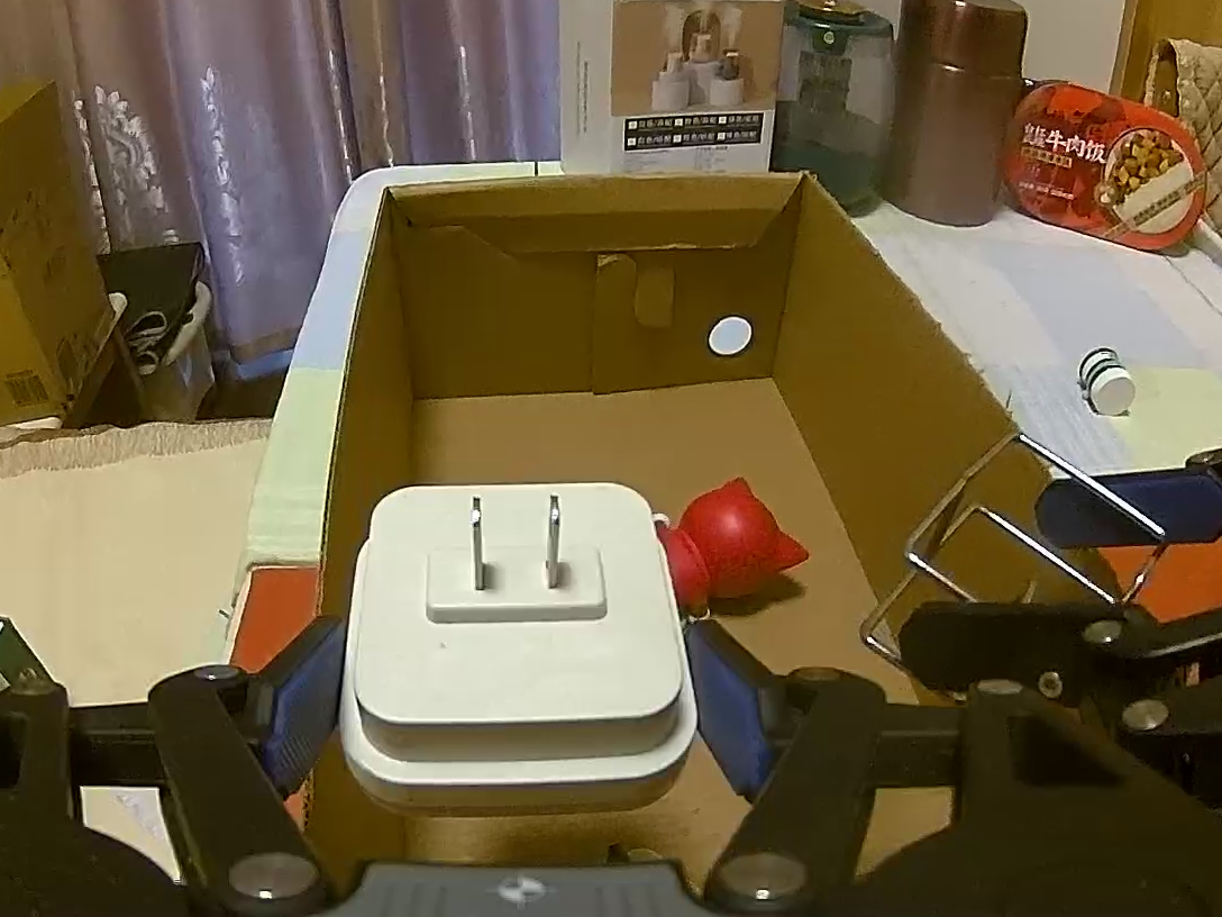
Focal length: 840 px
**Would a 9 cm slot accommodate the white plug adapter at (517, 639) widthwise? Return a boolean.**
True

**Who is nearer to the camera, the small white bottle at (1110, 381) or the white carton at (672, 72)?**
small white bottle

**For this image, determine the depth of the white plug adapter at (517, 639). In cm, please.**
13.0

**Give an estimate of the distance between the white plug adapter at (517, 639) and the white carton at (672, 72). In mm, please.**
507

